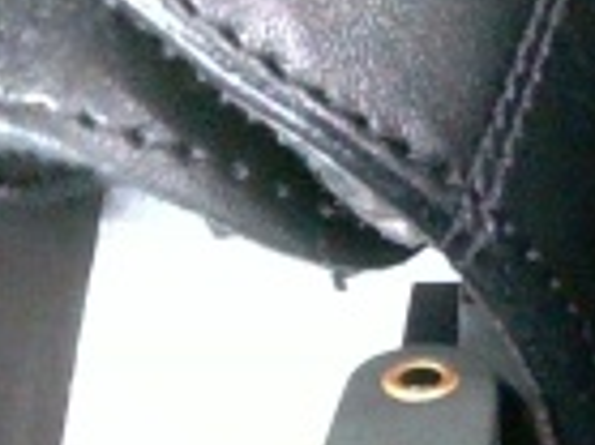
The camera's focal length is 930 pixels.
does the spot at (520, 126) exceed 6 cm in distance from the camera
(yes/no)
Yes
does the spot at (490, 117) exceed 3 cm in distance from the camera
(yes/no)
Yes
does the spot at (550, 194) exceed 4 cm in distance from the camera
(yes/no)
Yes
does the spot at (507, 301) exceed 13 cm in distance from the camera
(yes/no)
No
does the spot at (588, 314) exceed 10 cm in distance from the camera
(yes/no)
No
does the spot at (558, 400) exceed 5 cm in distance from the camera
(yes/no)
Yes
